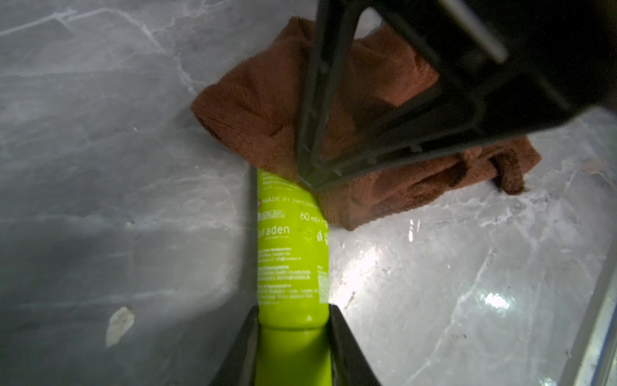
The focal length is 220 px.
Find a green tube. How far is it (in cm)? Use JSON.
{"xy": [292, 225], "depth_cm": 9.2}
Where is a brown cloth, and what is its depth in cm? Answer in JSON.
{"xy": [245, 109], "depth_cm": 9.6}
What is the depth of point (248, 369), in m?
0.071
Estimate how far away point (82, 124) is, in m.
0.097
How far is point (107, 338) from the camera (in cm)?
8.4
